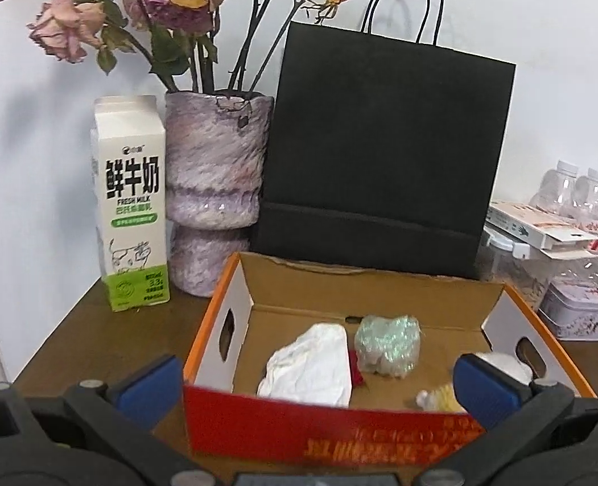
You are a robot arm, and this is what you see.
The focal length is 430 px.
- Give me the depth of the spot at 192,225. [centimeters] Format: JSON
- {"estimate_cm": 45.9}
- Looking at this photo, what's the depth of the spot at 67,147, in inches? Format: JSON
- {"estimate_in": 22.1}
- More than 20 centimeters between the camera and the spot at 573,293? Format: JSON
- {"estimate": true}
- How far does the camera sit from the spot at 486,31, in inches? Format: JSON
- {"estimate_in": 19.1}
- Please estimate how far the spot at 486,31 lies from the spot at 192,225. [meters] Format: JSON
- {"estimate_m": 0.457}
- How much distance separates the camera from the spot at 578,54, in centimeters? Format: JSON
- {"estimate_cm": 48.1}
